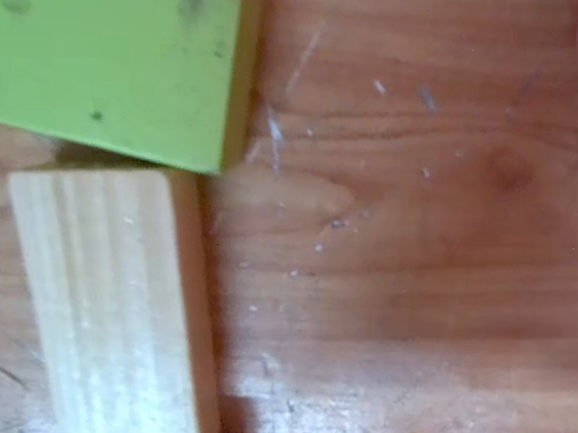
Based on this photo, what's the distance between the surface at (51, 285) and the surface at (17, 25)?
43 mm
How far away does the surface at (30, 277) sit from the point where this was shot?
114 mm
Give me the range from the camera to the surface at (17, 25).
102 mm
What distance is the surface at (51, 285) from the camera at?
114 mm
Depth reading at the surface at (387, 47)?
104 mm
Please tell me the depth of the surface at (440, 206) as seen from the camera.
107 mm
